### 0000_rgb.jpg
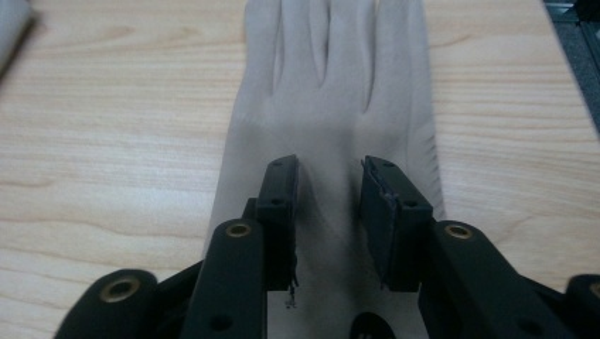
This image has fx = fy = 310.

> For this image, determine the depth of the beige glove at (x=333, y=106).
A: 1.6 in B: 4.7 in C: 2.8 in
B: 4.7 in
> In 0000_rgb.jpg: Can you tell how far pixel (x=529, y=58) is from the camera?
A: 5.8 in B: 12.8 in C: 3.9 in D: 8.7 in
A: 5.8 in
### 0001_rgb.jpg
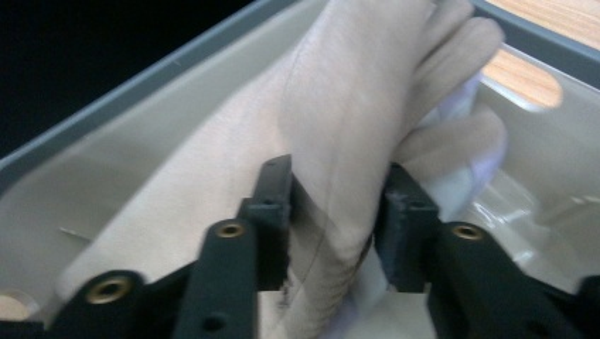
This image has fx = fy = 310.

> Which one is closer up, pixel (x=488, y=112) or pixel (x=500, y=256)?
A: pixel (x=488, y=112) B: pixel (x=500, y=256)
B: pixel (x=500, y=256)
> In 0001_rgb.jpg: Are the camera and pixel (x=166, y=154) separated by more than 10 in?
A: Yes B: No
B: No
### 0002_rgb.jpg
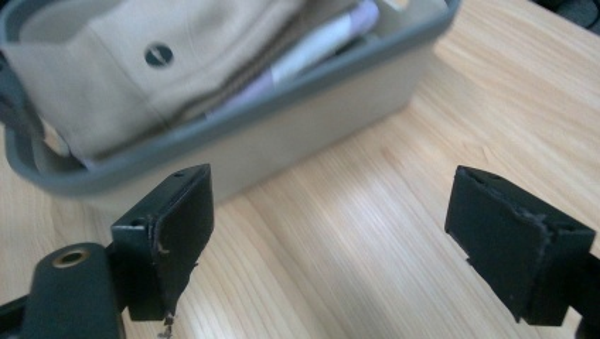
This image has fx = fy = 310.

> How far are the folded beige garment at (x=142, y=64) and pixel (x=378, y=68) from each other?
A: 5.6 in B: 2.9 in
A: 5.6 in
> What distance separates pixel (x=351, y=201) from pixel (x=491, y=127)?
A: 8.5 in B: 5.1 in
B: 5.1 in
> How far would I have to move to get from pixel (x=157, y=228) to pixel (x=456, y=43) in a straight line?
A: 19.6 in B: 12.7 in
B: 12.7 in
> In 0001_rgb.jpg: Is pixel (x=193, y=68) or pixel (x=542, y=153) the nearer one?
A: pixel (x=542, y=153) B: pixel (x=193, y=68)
A: pixel (x=542, y=153)
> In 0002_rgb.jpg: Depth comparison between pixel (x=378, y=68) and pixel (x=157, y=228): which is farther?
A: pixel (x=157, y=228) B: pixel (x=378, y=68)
B: pixel (x=378, y=68)
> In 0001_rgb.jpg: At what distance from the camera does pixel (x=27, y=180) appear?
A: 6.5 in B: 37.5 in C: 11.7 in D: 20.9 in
A: 6.5 in
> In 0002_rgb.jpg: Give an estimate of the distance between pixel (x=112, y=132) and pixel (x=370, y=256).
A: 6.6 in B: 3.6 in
A: 6.6 in
